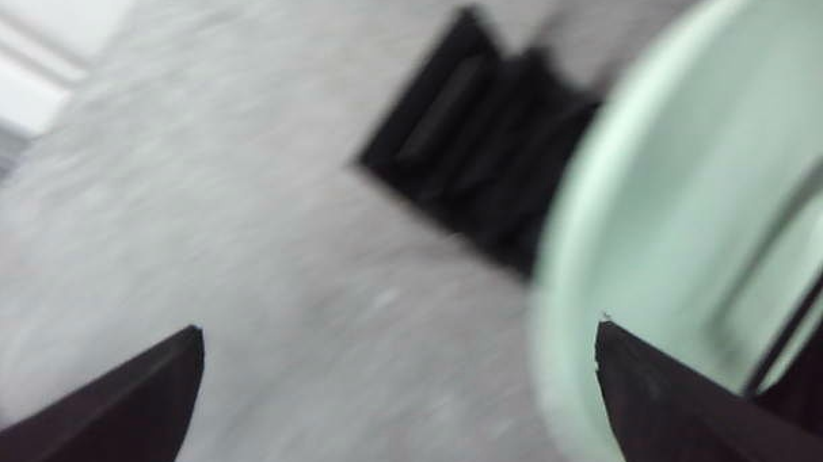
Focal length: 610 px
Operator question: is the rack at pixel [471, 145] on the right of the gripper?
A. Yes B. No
A.

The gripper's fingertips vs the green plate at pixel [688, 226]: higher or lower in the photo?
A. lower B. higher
A.

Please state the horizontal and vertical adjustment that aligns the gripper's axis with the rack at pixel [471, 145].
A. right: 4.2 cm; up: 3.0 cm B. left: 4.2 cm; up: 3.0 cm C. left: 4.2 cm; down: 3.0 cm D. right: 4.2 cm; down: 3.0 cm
D.

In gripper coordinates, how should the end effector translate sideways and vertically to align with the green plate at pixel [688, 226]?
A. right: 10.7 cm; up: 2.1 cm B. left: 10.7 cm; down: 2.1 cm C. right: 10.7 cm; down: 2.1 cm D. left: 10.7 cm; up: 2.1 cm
C.

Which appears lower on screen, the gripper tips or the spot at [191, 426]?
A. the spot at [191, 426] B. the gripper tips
A.

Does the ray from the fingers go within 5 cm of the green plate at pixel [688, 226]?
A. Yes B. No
B.

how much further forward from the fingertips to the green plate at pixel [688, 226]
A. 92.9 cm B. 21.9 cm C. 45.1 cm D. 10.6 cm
D.

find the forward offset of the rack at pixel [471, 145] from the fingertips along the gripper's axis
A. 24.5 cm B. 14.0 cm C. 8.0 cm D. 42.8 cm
A.

